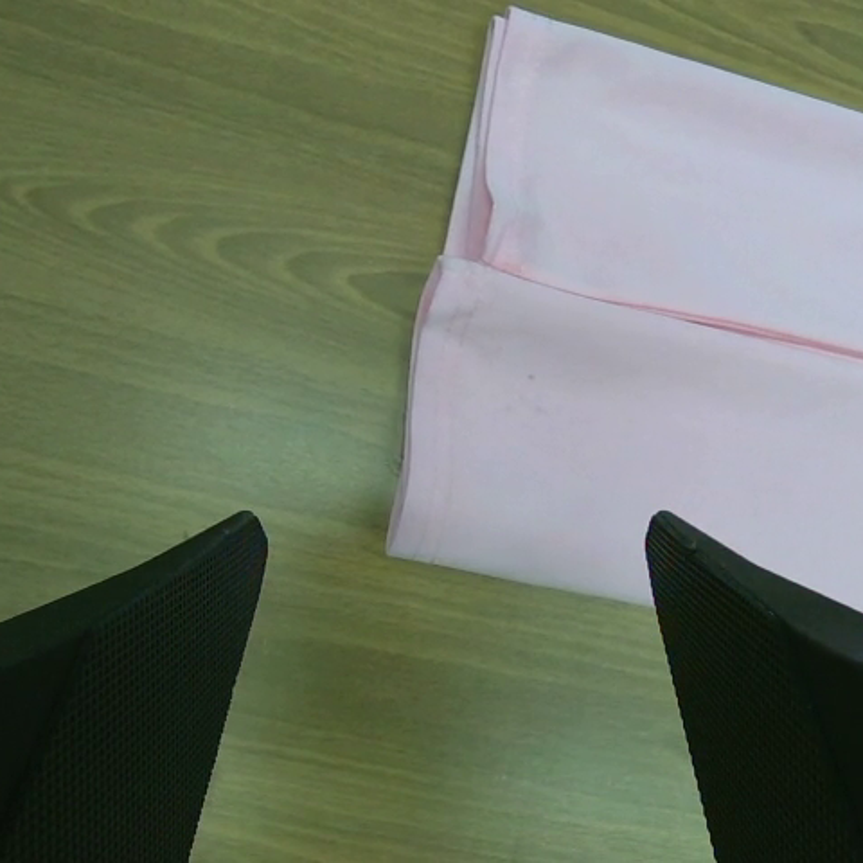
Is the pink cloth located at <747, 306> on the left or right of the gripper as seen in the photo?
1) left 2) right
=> 2)
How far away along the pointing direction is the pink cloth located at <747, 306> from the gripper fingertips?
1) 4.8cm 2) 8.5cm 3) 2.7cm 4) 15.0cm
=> 4)
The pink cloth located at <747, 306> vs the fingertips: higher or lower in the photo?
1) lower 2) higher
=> 2)
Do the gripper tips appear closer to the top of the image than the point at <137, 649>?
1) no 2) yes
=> 2)
